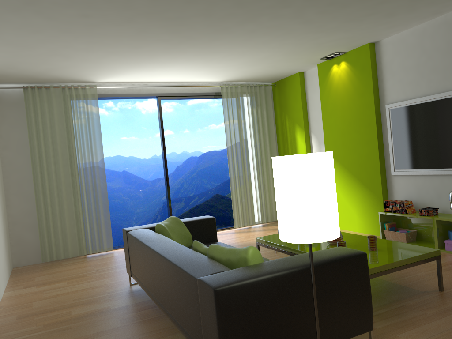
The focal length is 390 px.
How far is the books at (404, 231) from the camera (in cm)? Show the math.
Edges: (397, 231), (410, 231)
True span: about 17.0 cm
Span in pixels = 410 - 397 = 13 px
Depth = focal length * true span / span in pixels = 390 * 17.0 / 13 = 510.0 cm
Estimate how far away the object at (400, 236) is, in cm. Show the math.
Edges: (384, 234), (416, 236)
True span: about 41.1 cm
Span in pixels = sqrt((416 - 384)^2 + (236 - 234)^2) = 32 px
Depth = focal length * true span / span in pixels = 390 * 41.1 / 32 = 500.9 cm
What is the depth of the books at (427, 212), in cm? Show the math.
Edges: (418, 211), (438, 212)
True span: about 22.9 cm
Span in pixels = sqrt((438 - 418)^2 + (212 - 211)^2) = 20 px
Depth = focal length * true span / span in pixels = 390 * 22.9 / 20 = 446.6 cm
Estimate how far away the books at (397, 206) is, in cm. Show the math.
Edges: (384, 207), (415, 209)
True span: about 40.3 cm
Span in pixels = sqrt((415 - 384)^2 + (209 - 207)^2) = 31 px
Depth = focal length * true span / span in pixels = 390 * 40.3 / 31 = 507.0 cm
